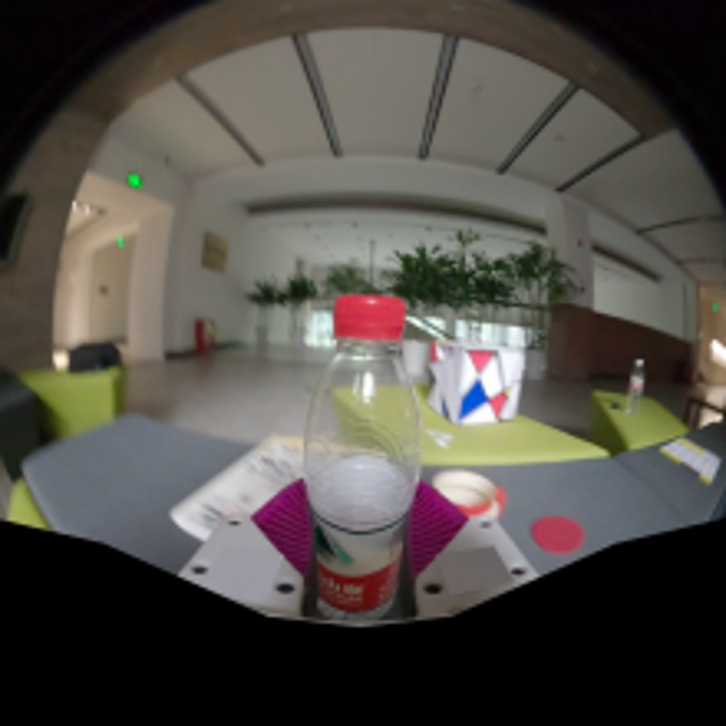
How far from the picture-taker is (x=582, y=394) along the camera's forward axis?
2766mm

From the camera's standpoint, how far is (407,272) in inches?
132.70

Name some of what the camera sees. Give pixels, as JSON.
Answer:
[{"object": "panelled ceiling", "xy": [387, 97]}]

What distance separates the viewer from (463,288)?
11.377 feet

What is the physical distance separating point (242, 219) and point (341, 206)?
2.11 m

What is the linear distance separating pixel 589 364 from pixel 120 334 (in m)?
8.21

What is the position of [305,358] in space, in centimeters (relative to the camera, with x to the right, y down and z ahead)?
(-92.3, -8.2, 456.6)

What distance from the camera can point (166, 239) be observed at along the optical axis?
3288 millimetres

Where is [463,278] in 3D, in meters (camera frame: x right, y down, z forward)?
(1.287, -1.077, 3.431)

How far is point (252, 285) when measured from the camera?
599.9cm

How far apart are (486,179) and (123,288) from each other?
648.1cm

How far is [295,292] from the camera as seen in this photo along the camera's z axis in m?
5.72

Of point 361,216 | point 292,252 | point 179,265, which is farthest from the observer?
point 292,252

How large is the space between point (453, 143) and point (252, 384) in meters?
3.72

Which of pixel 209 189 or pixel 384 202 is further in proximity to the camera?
pixel 384 202

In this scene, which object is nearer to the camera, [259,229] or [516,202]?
[516,202]

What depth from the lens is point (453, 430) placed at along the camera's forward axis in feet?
2.28

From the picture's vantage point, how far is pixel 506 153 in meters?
2.60
